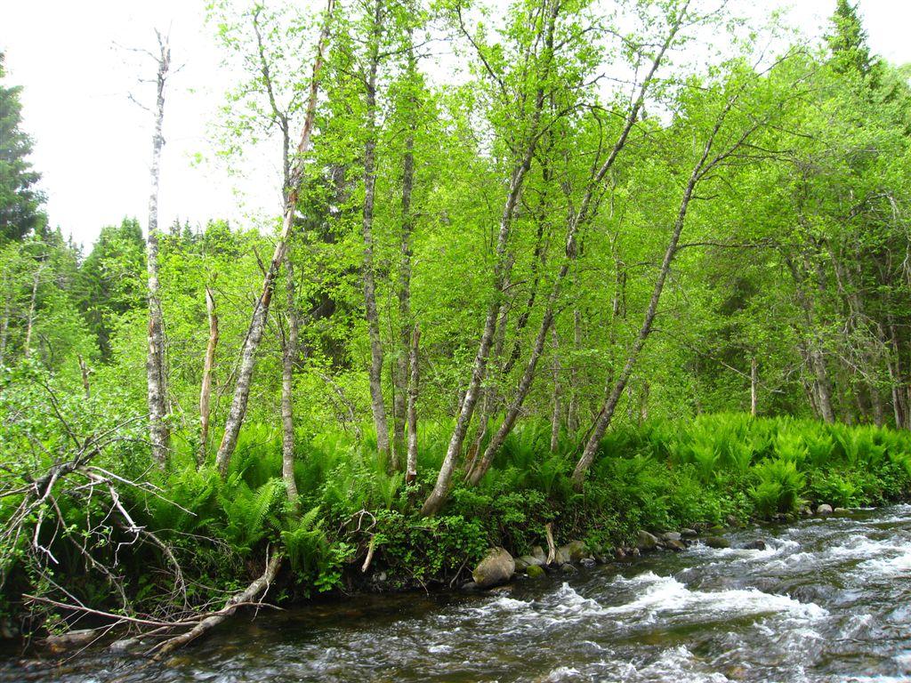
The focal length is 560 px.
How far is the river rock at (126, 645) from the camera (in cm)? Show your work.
Edge pixels: (109, 648), (140, 641)
True size ≈ 29.3 cm
Size in the image = √((140 − 109)² + (648 − 641)²) = 32 px
Distance from the camera = focal length × true size / size in the image = 560 × 29.3 / 32 = 512.8 cm
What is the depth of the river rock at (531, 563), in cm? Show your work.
Edge pixels: (516, 567), (543, 561)
True size ≈ 37.5 cm
Size in the image = √((543 − 516)² + (567 − 561)²) = 28 px
Distance from the camera = focal length × true size / size in the image = 560 × 37.5 / 28 = 750.0 cm
